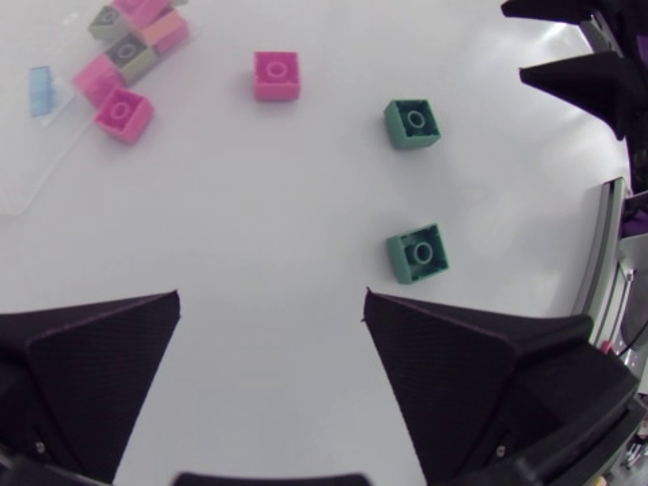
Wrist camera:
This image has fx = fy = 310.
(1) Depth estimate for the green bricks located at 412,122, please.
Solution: 20.8 centimeters.
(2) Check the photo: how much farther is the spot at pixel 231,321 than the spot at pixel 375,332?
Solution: 7.7 centimeters.
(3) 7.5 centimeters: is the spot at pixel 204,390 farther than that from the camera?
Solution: Yes.
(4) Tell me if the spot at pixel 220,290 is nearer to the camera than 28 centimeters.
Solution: Yes.
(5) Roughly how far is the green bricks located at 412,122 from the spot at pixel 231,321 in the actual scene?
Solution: 18.7 centimeters.
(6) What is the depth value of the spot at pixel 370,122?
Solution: 21.3 centimeters.
